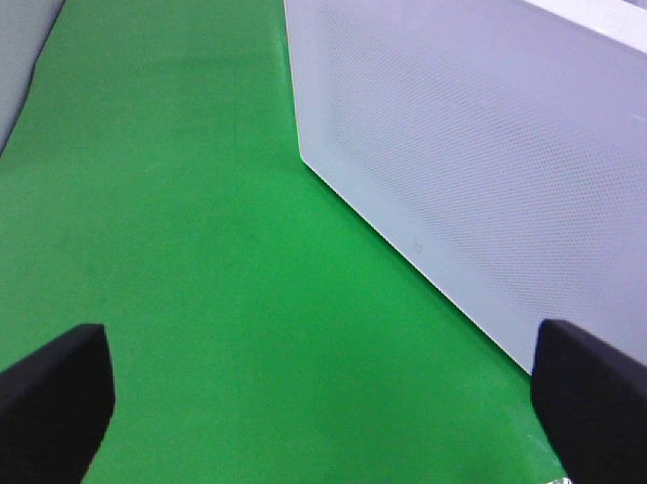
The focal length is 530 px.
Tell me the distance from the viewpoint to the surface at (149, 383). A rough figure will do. 0.40 m.
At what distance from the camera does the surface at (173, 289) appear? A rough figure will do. 0.45 m.
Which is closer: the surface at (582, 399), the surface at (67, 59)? The surface at (582, 399).
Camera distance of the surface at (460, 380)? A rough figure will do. 0.39 m.
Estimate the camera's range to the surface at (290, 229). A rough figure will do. 0.49 m.
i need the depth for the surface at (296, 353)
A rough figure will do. 0.41 m.
